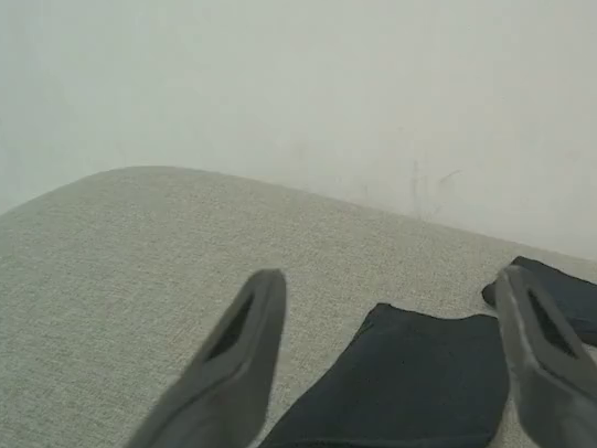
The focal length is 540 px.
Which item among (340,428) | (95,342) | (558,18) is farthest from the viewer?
(558,18)

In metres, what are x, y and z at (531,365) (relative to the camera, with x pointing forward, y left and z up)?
(0.076, -0.034, -0.021)

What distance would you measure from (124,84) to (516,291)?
0.71m

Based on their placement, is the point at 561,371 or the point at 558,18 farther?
the point at 558,18

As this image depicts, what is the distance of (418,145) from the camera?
1.946ft

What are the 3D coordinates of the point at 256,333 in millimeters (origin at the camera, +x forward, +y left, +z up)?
(88, 6, -17)

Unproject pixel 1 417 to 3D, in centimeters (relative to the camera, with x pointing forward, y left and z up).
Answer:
(27.8, 13.2, -8.7)

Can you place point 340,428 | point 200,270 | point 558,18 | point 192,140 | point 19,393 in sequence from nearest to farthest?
point 340,428 → point 19,393 → point 200,270 → point 558,18 → point 192,140

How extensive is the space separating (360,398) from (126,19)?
0.57 metres

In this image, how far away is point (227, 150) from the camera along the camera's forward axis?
0.70 m

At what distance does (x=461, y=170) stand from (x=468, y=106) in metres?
0.07

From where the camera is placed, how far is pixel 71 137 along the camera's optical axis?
80.4 centimetres

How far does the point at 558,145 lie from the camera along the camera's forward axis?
0.52 meters

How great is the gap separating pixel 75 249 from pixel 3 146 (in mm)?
541

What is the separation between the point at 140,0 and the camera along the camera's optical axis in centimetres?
66.2

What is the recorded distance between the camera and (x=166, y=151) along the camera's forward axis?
0.75 metres

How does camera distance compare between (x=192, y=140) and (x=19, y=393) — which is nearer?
(x=19, y=393)

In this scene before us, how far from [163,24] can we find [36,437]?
1.688 feet

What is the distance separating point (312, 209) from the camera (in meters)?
0.48

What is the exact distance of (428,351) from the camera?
0.950 ft

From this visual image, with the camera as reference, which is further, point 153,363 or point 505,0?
point 505,0

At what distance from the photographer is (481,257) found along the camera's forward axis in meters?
0.42

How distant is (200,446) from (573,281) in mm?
372
